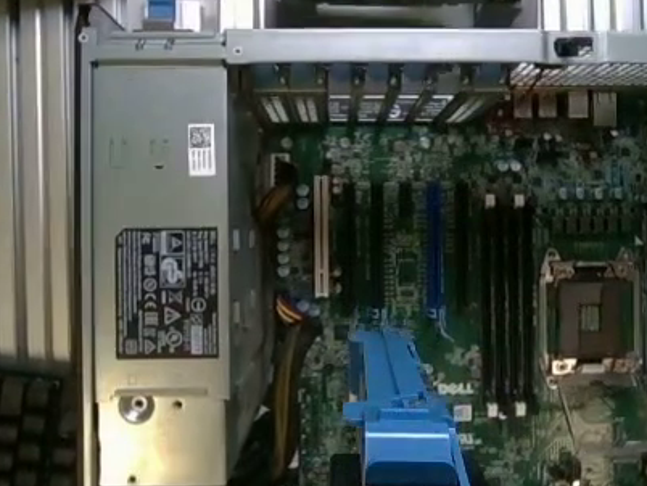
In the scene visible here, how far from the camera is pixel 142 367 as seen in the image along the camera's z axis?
12.53 inches

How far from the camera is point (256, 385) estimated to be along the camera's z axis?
39.3 cm

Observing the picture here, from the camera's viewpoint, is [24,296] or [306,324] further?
[24,296]

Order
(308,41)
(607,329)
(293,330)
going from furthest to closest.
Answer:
(607,329) > (293,330) > (308,41)

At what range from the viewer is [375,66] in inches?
12.78

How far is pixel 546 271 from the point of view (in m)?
0.46

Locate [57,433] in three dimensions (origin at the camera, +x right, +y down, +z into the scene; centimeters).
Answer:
(-18.9, 13.6, 46.1)

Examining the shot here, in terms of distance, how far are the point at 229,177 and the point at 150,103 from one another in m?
0.05

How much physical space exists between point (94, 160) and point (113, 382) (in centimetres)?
11.0

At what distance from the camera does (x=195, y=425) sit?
31.9cm

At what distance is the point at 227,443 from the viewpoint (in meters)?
0.32

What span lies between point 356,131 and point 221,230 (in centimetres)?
18.1

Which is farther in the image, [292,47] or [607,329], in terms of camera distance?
[607,329]

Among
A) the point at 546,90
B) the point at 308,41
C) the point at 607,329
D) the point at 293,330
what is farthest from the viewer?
the point at 607,329

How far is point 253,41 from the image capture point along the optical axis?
12.19 inches

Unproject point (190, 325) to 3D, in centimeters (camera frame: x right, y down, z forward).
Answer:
(-6.5, 4.1, 31.8)

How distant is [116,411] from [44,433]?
6.89 inches

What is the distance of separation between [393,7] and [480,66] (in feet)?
0.49

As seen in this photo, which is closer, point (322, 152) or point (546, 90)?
point (546, 90)

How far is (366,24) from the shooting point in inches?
18.34

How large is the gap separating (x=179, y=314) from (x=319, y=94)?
14.7 cm

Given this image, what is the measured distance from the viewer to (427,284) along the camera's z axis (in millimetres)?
462

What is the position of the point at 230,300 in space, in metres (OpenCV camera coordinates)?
(-0.046, 0.029, 0.322)
